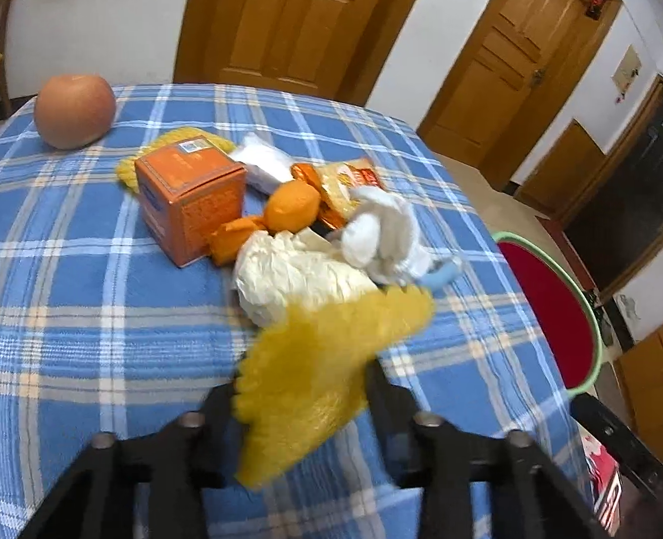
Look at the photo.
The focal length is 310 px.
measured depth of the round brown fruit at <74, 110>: 15.0 centimeters
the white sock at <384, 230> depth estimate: 13.3 centimeters
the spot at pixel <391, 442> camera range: 7.1 centimeters
